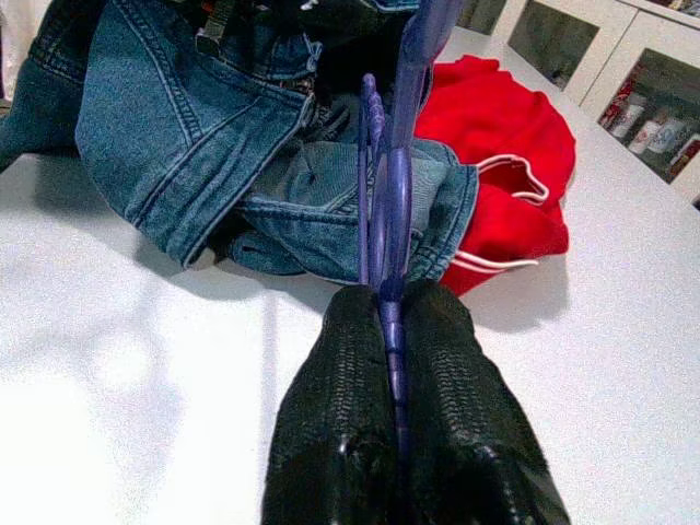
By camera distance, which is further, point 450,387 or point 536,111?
point 536,111

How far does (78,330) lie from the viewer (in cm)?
19.3

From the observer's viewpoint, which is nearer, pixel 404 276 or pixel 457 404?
pixel 457 404

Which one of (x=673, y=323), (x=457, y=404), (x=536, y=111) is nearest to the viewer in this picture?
(x=457, y=404)

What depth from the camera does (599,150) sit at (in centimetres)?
65.9

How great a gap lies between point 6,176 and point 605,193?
0.576 metres

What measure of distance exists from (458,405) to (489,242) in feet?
0.655

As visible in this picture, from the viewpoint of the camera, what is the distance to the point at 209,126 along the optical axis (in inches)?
8.72

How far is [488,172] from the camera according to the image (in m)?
0.342

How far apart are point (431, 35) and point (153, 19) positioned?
20.2cm

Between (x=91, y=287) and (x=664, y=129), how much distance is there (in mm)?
1304

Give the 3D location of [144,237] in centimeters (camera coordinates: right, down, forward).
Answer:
(-11.5, -1.1, 24.8)

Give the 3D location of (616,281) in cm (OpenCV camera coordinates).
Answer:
(22.7, 2.1, 36.8)

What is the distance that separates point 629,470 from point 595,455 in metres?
0.018

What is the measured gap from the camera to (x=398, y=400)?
0.240ft

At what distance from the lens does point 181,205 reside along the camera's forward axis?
216mm

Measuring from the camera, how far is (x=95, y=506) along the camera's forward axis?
0.477 ft

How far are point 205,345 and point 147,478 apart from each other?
0.205ft

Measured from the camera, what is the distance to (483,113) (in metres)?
0.533

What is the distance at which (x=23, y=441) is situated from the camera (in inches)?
6.08

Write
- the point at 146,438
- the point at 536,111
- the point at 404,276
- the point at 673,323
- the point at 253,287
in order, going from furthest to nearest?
1. the point at 536,111
2. the point at 673,323
3. the point at 253,287
4. the point at 146,438
5. the point at 404,276

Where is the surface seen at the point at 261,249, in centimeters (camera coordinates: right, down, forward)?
(-4.9, -0.4, 25.2)
